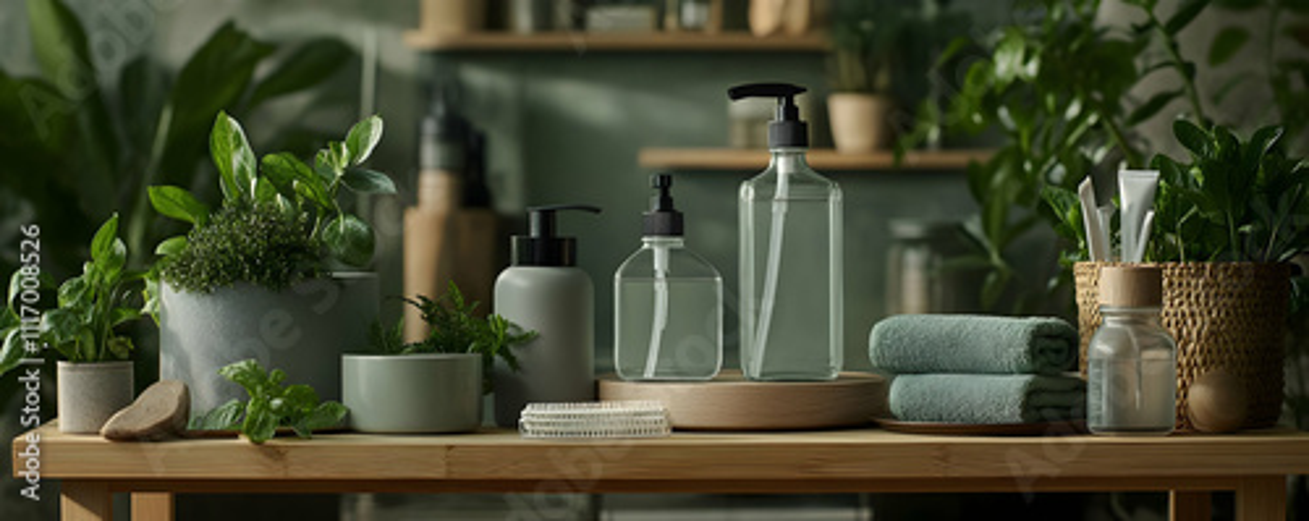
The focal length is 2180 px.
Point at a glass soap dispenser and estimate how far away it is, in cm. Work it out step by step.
Pixel: (789, 255)
Edge pixels: (781, 85), (794, 380)
Apparent size = √((794 - 781)² + (380 - 85)²) = 295 px
True size ≈ 24.0 cm
Distance = focal length · true size / apparent size = 2180 · 24.0 / 295 = 177.4 cm
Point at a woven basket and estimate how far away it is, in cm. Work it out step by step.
Pixel: (1213, 325)
Edge pixels: (1074, 273), (1284, 354)
Apparent size = √((1284 - 1074)² + (354 - 273)²) = 225 px
True size ≈ 17.7 cm
Distance = focal length · true size / apparent size = 2180 · 17.7 / 225 = 171.5 cm
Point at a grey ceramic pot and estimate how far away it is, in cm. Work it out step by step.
Pixel: (265, 333)
Edge pixels: (161, 352), (375, 315)
Apparent size = √((375 - 161)² + (352 - 315)²) = 217 px
True size ≈ 17.1 cm
Distance = focal length · true size / apparent size = 2180 · 17.1 / 217 = 171.8 cm
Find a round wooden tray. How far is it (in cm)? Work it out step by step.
Pixel: (760, 401)
Edge pixels: (600, 399), (886, 401)
Apparent size = √((886 - 600)² + (401 - 399)²) = 286 px
True size ≈ 22.7 cm
Distance = focal length · true size / apparent size = 2180 · 22.7 / 286 = 173.0 cm
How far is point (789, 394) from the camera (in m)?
1.73
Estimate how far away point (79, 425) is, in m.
1.72
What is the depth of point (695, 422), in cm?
173.9
